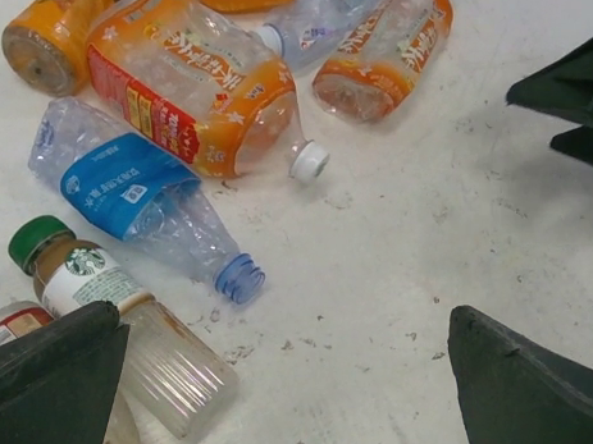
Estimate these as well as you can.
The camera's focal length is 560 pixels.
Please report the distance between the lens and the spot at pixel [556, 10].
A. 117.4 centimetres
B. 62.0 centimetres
B
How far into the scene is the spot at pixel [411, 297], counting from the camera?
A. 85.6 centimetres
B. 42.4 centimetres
B
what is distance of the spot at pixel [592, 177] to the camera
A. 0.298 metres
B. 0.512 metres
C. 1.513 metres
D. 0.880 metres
B
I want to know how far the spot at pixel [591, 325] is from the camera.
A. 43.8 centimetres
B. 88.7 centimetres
A
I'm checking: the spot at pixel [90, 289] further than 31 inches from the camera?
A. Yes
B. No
B
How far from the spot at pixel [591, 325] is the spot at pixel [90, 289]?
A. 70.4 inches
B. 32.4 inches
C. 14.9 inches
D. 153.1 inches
C
